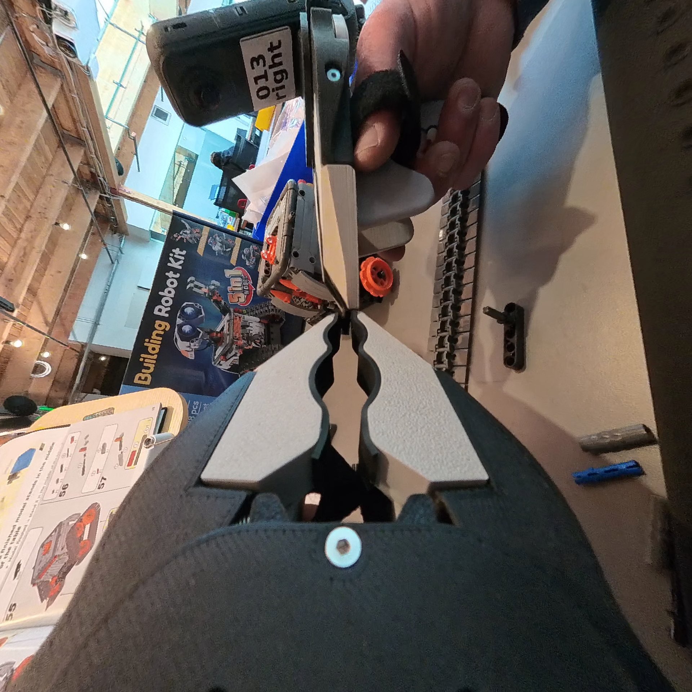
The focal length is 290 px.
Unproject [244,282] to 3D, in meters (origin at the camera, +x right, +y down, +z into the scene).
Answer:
(-0.160, -0.101, 0.457)

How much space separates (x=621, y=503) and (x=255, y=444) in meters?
0.150

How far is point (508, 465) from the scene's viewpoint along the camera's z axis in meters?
0.066

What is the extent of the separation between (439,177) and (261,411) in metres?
0.161

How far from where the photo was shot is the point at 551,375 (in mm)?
153

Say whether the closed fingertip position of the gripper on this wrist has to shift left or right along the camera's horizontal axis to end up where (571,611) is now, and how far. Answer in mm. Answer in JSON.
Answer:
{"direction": "right", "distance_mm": 33}

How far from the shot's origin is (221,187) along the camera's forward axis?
122.69 inches

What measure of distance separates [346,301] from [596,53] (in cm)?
21.2

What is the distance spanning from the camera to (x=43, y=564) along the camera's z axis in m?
0.263

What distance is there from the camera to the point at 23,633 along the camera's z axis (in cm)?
23.0

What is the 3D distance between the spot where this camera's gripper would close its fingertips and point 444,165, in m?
0.100

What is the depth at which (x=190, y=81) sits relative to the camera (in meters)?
0.162

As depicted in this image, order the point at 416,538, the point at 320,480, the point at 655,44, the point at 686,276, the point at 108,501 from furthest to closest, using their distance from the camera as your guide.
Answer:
1. the point at 108,501
2. the point at 655,44
3. the point at 686,276
4. the point at 320,480
5. the point at 416,538

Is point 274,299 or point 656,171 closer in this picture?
point 656,171

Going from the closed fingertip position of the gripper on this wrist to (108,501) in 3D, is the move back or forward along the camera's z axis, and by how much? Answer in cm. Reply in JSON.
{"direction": "forward", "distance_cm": 12.8}

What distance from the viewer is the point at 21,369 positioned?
4.757 m

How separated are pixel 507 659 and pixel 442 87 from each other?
0.227m

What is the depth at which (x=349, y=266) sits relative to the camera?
0.137 m

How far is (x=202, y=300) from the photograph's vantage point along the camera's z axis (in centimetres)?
43.0

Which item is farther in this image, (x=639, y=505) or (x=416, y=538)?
(x=639, y=505)

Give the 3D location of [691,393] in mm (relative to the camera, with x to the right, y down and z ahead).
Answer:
(115, 16, 96)

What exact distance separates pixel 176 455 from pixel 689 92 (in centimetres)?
22.1

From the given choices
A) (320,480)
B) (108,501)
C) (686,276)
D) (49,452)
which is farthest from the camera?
(49,452)

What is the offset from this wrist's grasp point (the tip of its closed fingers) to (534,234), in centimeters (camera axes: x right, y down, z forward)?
(11.6, -5.3, 2.7)

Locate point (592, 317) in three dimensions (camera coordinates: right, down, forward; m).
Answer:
(0.121, -0.014, 0.143)

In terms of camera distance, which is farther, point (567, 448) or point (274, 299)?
point (274, 299)

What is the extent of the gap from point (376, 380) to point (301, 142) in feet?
1.416
